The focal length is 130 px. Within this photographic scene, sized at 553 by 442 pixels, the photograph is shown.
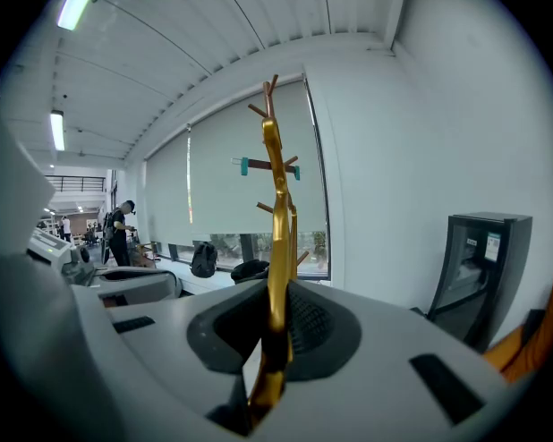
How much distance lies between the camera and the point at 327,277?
51.19 inches

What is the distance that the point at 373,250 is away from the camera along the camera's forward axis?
86.6 cm

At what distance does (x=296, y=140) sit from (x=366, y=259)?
1190 mm

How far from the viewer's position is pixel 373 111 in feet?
2.389

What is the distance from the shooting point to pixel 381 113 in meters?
0.708

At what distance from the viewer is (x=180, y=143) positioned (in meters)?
1.696

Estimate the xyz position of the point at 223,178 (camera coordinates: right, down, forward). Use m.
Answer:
(-0.614, -0.487, 1.451)

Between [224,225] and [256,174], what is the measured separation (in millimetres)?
699

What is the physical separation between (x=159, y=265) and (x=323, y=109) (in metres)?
3.220

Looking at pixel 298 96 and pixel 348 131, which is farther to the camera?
pixel 298 96

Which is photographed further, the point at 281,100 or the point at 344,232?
the point at 281,100

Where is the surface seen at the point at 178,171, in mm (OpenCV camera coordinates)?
(-1516, -755, 1740)

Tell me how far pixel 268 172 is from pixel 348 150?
733mm

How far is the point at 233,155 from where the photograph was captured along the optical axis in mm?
1379

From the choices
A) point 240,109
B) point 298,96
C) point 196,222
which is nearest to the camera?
point 298,96

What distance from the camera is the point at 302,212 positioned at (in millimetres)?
1203

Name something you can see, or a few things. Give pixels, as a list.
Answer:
- hanger [276,223]

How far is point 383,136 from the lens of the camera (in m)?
0.741
